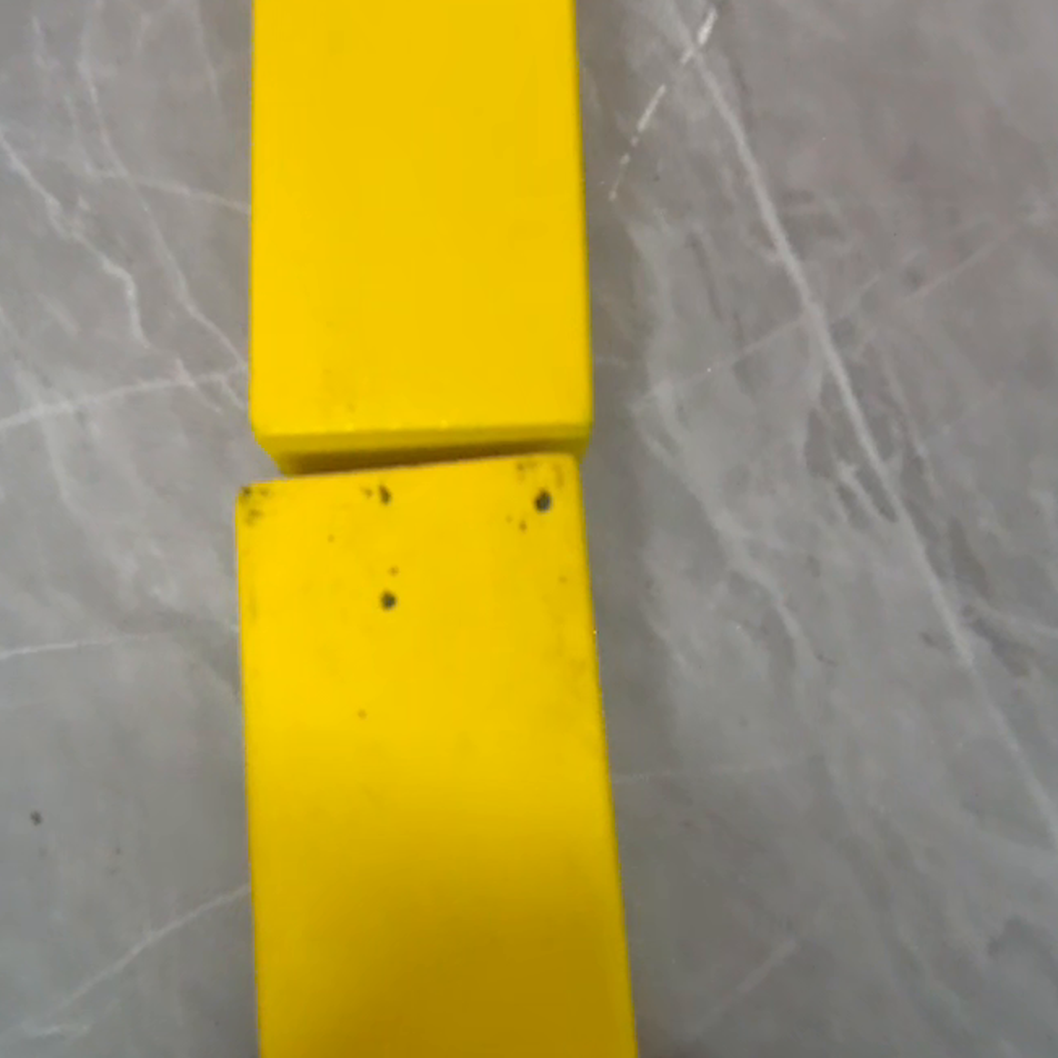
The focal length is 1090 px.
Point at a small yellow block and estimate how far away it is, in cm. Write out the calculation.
Location: (422, 253)
Edge pixels: (250, 131), (577, 119)
Size in the image = √((577 - 250)² + (131 - 119)²) = 327 px
Actual size ≈ 3.1 cm
Distance = focal length × actual size / size in the image = 1090 × 3.1 / 327 = 10.3 cm
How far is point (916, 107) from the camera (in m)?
0.117
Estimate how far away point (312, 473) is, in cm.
10.3
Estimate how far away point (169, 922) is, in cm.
10.4
